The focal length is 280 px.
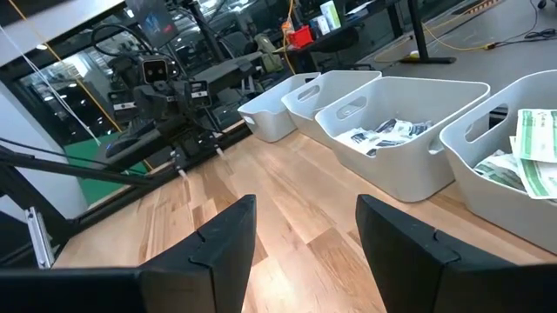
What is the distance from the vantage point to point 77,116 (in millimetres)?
3222

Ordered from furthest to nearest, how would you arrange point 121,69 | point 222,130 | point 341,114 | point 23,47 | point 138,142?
point 23,47 > point 138,142 > point 222,130 > point 121,69 > point 341,114

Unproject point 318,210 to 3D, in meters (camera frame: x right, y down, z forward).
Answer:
(0.047, 0.071, 0.370)

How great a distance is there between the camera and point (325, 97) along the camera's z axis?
25.27 inches

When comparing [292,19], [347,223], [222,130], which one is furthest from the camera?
[292,19]

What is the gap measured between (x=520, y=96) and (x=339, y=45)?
330.8cm

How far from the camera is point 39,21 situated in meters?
2.900

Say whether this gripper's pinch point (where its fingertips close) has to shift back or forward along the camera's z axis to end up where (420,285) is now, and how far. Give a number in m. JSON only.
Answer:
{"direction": "back", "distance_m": 0.043}

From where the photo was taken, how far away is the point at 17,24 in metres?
2.843

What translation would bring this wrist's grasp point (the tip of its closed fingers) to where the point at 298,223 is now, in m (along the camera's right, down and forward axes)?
(0.009, 0.069, 0.257)

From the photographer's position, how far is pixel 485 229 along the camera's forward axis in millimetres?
250

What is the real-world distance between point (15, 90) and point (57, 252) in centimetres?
333.3

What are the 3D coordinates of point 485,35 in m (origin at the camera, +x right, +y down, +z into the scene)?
(2.083, -1.252, 2.884)

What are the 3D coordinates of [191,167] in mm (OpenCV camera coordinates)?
(-235, 28, 725)

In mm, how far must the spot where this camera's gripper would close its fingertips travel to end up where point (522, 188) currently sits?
195

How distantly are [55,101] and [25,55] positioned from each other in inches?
20.06

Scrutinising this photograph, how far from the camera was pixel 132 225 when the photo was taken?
579 mm

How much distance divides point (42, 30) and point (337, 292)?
3980mm

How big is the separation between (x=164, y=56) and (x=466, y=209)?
545 millimetres

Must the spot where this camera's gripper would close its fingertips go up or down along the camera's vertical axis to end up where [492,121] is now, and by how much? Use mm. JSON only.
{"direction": "up", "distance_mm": 54}

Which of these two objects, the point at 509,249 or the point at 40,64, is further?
the point at 40,64

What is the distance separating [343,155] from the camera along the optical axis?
403 mm

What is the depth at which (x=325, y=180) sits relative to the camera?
425mm

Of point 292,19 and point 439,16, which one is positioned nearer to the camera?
point 292,19

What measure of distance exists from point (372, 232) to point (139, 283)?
73 millimetres

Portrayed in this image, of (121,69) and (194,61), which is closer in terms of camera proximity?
(121,69)

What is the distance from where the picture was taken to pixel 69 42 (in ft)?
10.043
